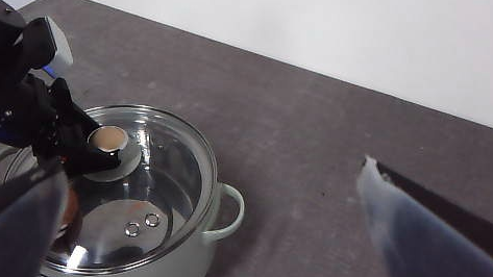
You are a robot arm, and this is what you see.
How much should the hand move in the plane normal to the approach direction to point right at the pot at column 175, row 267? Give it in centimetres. left by 4 centimetres and down by 28 centimetres
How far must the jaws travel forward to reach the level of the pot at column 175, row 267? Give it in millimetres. about 260 millimetres
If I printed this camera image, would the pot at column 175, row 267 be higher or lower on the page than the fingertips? lower
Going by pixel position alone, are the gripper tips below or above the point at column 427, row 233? above
